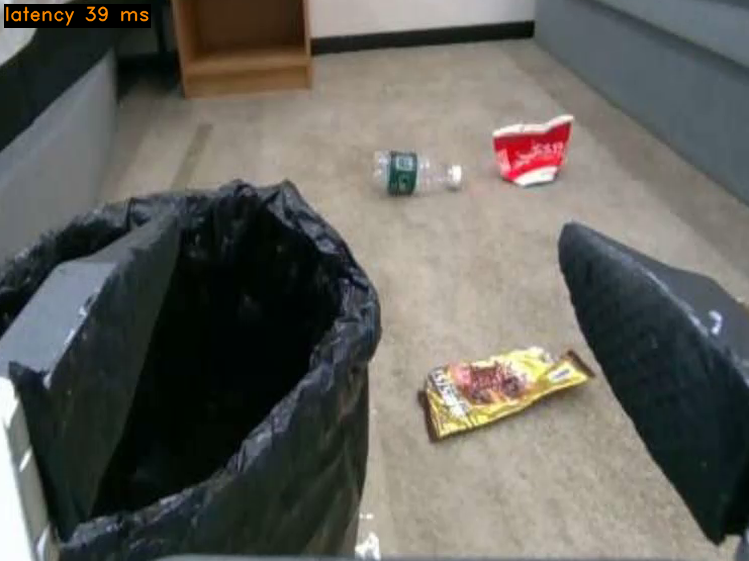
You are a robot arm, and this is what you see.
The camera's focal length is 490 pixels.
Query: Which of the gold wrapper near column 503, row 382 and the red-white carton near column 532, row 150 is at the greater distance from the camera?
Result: The red-white carton
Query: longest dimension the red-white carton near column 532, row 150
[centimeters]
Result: 15.4 centimeters
